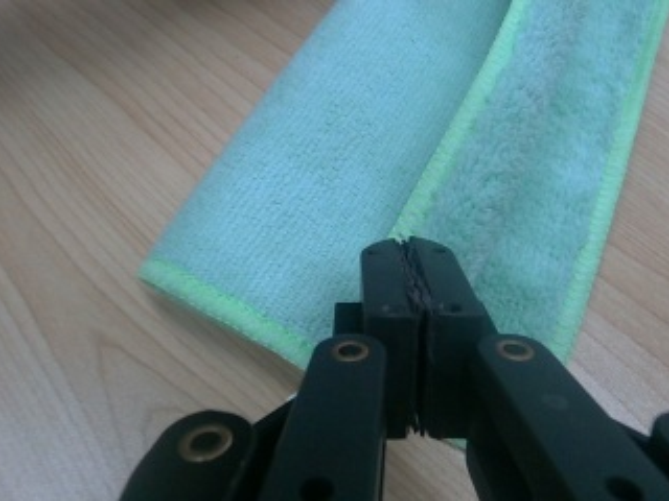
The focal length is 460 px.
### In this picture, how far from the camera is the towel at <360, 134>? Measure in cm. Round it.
16 centimeters

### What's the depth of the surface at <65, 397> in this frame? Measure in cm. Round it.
14 centimeters

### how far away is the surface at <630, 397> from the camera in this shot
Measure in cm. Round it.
12 centimeters

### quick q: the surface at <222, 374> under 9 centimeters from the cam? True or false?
false

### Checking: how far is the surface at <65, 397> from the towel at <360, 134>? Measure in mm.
124 millimeters

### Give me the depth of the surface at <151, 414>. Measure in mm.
133 millimeters

